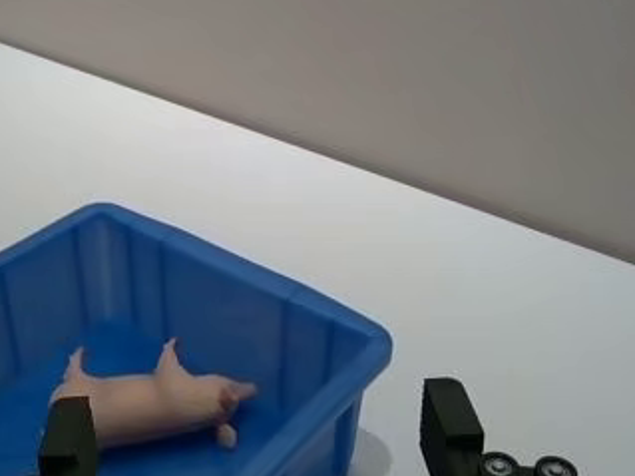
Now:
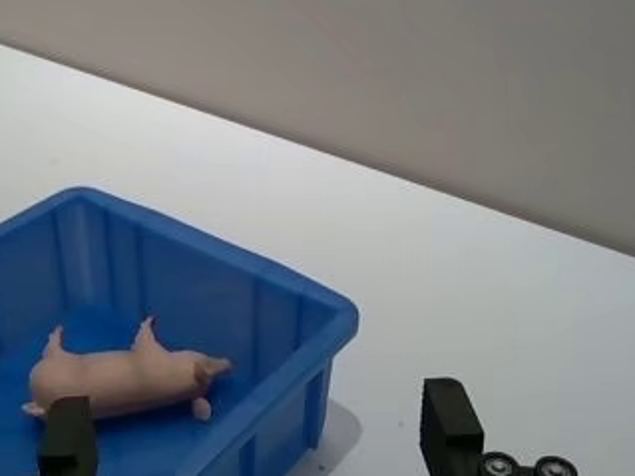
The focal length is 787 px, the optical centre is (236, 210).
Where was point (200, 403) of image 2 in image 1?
[224, 429]
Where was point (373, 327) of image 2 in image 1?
[404, 354]
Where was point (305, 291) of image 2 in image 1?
[336, 317]
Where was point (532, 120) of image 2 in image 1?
[565, 135]
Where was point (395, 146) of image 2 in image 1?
[421, 159]
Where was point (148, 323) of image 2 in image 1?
[171, 345]
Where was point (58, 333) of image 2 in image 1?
[79, 355]
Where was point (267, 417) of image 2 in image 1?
[300, 452]
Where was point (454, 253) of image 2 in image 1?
[485, 272]
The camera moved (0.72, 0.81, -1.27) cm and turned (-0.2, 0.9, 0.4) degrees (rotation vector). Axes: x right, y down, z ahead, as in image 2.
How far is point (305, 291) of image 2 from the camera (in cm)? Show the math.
Same point in image 1: (336, 317)
Lens distortion: small
Corrected for the turn = (336, 317) rotated by (0.2, -0.9, -0.4) degrees = (324, 313)
Disparity in y = 313 - 291 = 22 px
Pixels from centre = 313 - 210 = 103 px
Depth = (focal length * move down - pixels from centre * move ahead) / disparity = (787 * 0.81 - 103 * (-1.27)) / 22 = (637.47 - (-130.81)) / 22 = 768.28 / 22 = 34.9 cm
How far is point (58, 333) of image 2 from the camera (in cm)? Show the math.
Same point in image 1: (79, 355)
Lens distortion: small
Corrected for the turn = (79, 355) rotated by (0.2, -0.9, -0.4) degrees = (67, 354)
Disparity in y = 354 - 333 = 21 px
Pixels from centre = 354 - 210 = 144 px
Depth = (focal length * move down - pixels from centre * move ahead) / disparity = (787 * 0.81 - 144 * (-1.27)) / 21 = (637.47 - (-182.88)) / 21 = 820.35 / 21 = 39.1 cm
